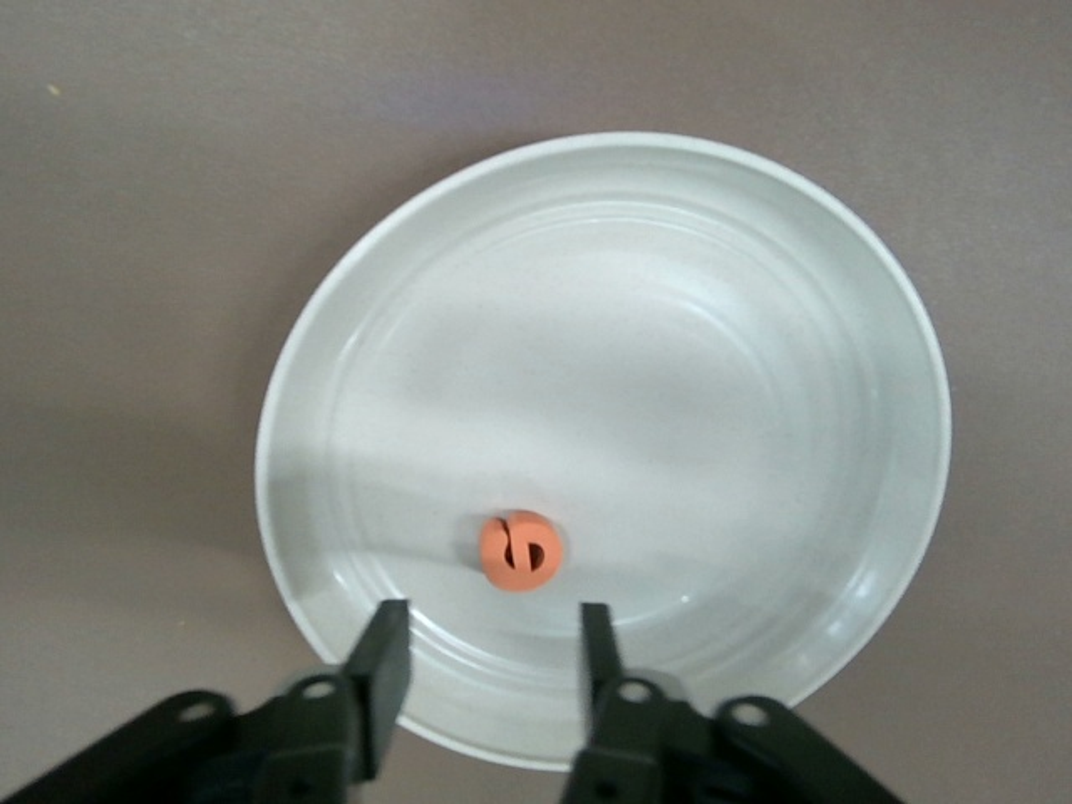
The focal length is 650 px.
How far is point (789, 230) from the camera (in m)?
0.17
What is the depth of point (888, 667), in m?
0.25
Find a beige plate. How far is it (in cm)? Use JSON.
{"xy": [873, 317], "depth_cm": 18.0}
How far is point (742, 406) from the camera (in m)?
0.20
